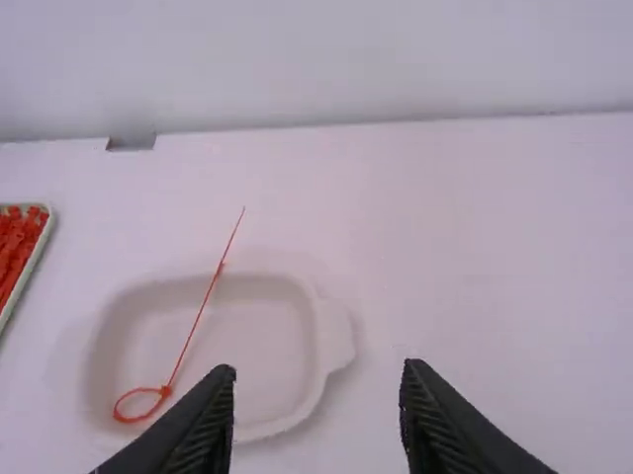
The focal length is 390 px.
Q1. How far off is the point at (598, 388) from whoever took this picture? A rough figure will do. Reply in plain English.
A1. From the lens, the point at (598, 388) is about 32 cm away.

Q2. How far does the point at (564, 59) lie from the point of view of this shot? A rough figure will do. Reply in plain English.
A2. The camera sees the point at (564, 59) at a depth of 49 cm.

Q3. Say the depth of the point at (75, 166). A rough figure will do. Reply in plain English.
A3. In camera coordinates, the point at (75, 166) has a depth of 50 cm.

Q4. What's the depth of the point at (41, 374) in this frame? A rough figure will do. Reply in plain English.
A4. The point at (41, 374) lies at roughly 34 cm from the camera.

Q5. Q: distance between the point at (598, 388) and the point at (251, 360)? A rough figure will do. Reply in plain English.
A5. The direct distance between the point at (598, 388) and the point at (251, 360) works out to 29 cm.

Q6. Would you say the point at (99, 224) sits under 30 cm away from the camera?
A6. no

